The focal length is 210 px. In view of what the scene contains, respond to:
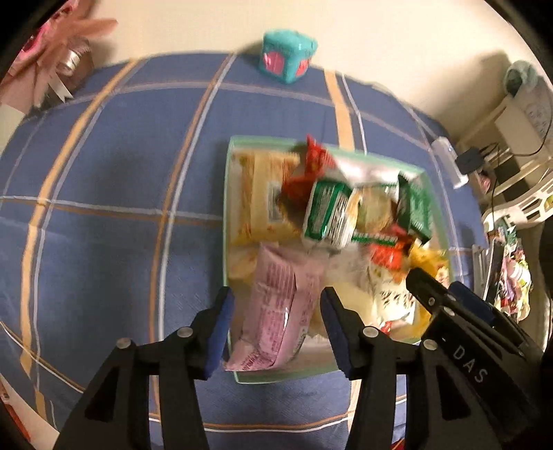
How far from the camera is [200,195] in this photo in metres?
0.212

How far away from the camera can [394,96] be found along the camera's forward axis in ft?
1.251

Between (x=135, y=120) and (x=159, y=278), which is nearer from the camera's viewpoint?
(x=159, y=278)

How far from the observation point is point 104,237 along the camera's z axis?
0.175 meters

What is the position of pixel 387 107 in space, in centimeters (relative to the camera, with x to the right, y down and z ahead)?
(24.2, -28.3, 35.3)

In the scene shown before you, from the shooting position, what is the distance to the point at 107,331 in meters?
0.149

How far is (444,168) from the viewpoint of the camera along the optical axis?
0.342m

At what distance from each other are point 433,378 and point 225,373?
0.571ft

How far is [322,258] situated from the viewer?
0.178 metres

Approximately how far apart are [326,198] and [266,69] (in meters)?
0.297

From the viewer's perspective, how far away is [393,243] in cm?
19.0

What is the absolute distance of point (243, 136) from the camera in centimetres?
24.4

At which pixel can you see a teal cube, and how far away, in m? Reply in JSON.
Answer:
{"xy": [287, 59], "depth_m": 0.256}

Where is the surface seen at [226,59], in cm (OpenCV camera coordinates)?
(-9.7, -35.0, 30.1)

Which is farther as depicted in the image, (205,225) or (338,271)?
(205,225)

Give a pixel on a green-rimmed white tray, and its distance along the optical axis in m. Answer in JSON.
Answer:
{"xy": [229, 194], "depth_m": 0.193}

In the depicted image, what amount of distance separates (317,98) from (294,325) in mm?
343

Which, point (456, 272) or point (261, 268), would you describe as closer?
point (261, 268)

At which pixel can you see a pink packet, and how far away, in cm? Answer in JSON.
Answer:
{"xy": [277, 312], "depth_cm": 13.2}

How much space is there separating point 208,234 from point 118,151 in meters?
0.177
